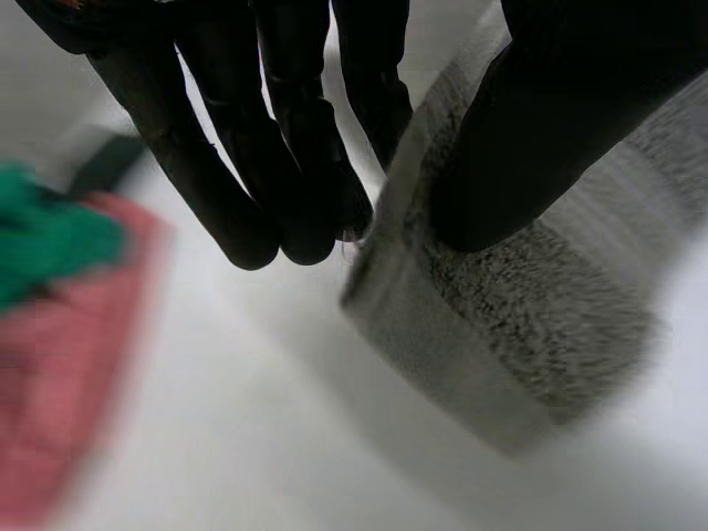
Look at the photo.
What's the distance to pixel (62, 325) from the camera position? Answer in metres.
Pixel (62, 325) sits about 0.308m away.
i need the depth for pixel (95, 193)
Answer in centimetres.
Roughly 41.2cm from the viewpoint.
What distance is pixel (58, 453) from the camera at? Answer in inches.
Estimated at 10.5in.
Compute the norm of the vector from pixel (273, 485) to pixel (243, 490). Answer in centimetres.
roughly 1.8cm
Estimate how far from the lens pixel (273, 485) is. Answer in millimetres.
Pixel (273, 485) sits about 232mm away.
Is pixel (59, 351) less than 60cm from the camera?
Yep
